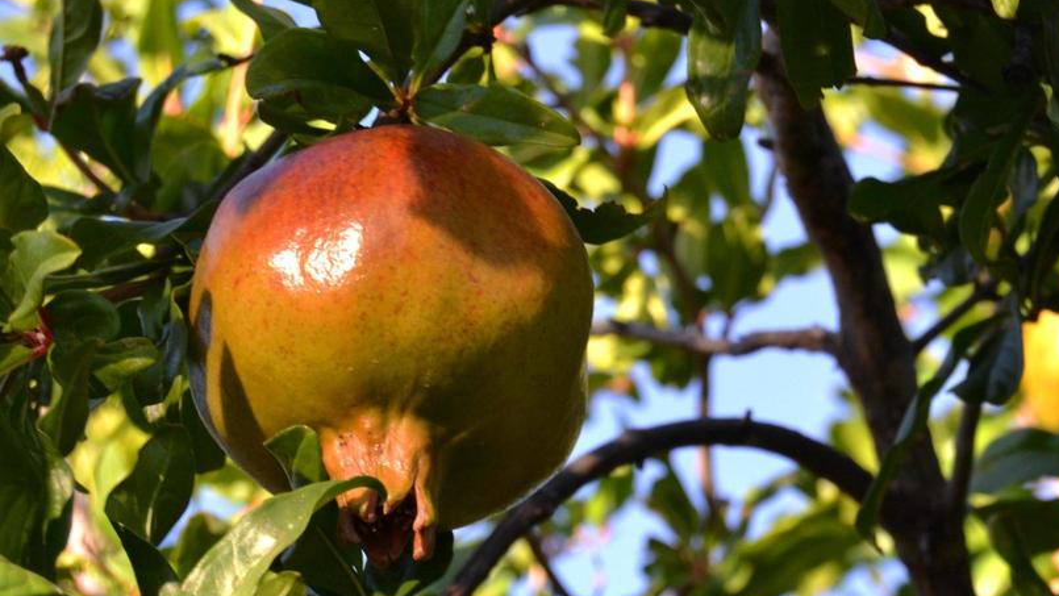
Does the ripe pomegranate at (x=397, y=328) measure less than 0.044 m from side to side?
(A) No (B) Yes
A
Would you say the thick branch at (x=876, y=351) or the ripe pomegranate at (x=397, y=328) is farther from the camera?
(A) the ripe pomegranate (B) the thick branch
B
